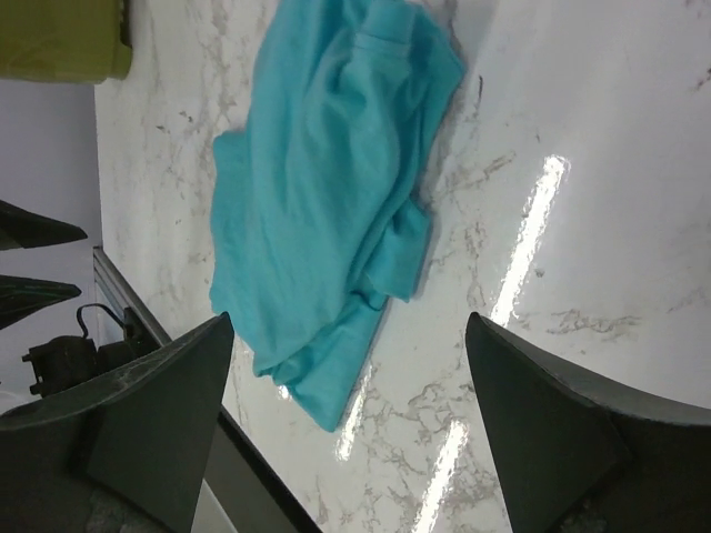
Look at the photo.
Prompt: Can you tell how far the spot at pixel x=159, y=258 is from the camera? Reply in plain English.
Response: The spot at pixel x=159, y=258 appears at a camera distance of 591 millimeters.

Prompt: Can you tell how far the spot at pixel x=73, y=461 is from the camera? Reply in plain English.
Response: The spot at pixel x=73, y=461 appears at a camera distance of 66 millimeters.

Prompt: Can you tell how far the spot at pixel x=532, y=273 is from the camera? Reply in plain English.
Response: The spot at pixel x=532, y=273 appears at a camera distance of 211 millimeters.

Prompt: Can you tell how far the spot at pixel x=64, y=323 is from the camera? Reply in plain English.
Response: The spot at pixel x=64, y=323 appears at a camera distance of 880 millimeters.

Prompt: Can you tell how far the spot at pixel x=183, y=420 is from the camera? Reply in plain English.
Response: The spot at pixel x=183, y=420 appears at a camera distance of 107 millimeters.

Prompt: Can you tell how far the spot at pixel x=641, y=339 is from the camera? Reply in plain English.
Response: The spot at pixel x=641, y=339 appears at a camera distance of 181 millimeters.

